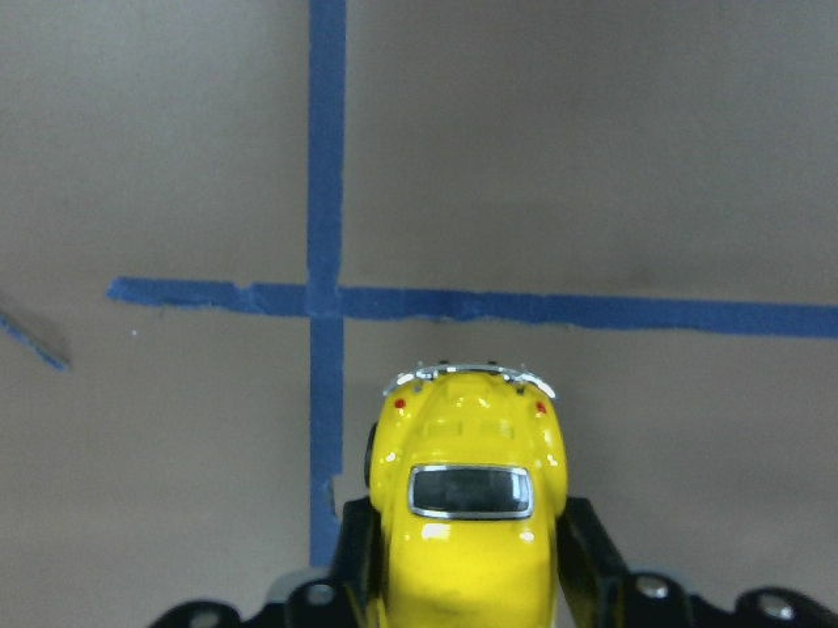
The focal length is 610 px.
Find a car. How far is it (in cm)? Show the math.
Position in the image: (465, 503)
Edge pixels: (369, 495), (566, 495)
Size in pixels = 566 − 369 = 197 px
Physical size ≈ 4.5 cm
Depth = focal length × physical size / size in pixels = 610 × 4.5 / 197 = 13.9 cm
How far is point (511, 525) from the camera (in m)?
0.13
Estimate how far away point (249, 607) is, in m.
0.20
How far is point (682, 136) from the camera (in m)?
0.17
